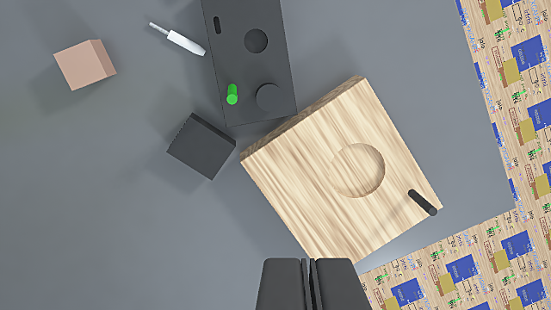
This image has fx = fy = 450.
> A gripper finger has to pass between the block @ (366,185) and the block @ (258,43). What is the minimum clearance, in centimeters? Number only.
0.4
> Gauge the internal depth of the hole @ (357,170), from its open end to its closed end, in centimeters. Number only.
0.7
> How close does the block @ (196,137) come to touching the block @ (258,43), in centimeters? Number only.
0.9
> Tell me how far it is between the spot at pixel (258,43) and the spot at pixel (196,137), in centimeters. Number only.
9.5
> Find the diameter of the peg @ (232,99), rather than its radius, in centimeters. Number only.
0.7
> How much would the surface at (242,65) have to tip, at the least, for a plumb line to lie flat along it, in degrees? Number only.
90
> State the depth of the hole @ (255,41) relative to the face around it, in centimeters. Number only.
1.0
